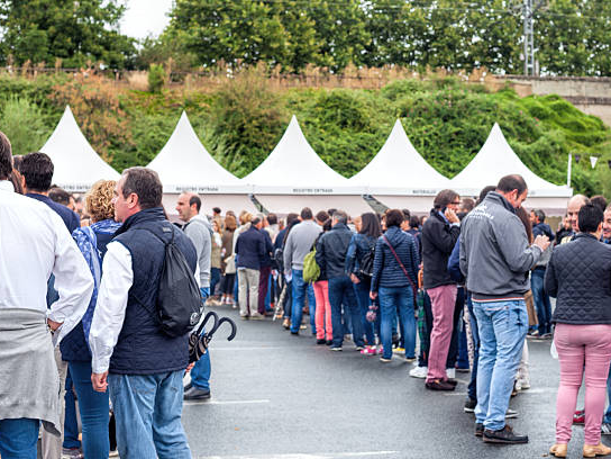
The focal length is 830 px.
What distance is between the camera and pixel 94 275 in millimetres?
5529

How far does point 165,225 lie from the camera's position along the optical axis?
4884 mm

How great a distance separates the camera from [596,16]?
66224mm

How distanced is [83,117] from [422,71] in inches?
854

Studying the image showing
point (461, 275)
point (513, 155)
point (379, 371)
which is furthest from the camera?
point (513, 155)

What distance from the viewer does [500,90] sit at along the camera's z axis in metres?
46.8

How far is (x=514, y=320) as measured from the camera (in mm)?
7263

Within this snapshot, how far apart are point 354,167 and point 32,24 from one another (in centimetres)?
2540

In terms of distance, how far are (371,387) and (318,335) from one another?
13.5 feet

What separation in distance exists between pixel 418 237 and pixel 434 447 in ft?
18.6

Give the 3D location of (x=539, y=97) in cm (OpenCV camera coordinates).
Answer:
(1355, -764, 4802)

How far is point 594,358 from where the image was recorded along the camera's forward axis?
6.78m

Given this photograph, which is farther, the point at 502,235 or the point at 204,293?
the point at 204,293

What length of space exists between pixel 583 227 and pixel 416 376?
4.19 m

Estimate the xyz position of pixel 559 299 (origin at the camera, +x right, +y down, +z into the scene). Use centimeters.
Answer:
(211, 58, 689)

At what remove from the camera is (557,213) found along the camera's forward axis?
69.5ft

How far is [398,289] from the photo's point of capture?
1125 cm

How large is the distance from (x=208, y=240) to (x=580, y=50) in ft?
200

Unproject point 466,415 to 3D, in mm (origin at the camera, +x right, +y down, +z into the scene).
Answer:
(1611, 1858, 8305)

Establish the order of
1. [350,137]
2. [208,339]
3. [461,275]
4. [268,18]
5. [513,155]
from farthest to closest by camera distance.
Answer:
[268,18] > [350,137] > [513,155] > [461,275] > [208,339]

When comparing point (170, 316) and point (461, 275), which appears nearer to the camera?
point (170, 316)

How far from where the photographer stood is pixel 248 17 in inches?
2016
